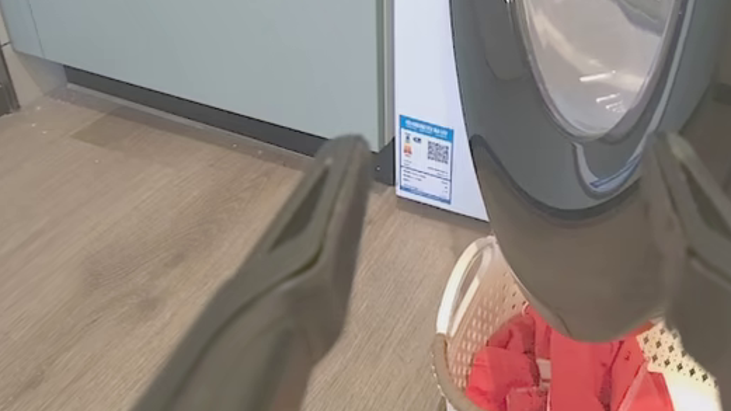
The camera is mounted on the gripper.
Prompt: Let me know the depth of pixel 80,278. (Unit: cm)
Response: 85.8

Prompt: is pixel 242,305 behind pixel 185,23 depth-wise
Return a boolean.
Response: False

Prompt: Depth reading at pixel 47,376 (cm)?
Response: 75.9

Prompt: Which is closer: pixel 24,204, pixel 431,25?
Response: pixel 431,25

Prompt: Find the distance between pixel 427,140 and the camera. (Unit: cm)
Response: 78.8

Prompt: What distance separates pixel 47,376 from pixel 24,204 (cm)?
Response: 28.4

